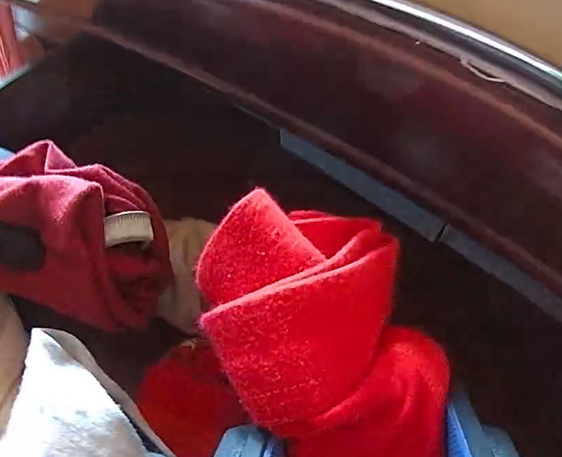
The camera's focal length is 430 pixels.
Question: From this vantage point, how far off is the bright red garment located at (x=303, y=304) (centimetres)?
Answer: 8.7 centimeters

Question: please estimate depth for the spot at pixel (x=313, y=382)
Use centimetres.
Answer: 8.4 centimeters

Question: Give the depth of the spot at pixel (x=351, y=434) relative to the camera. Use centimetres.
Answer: 8.8 centimeters

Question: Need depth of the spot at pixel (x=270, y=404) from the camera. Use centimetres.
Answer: 8.7 centimeters

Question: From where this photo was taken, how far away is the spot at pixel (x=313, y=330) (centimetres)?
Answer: 8.6 centimeters

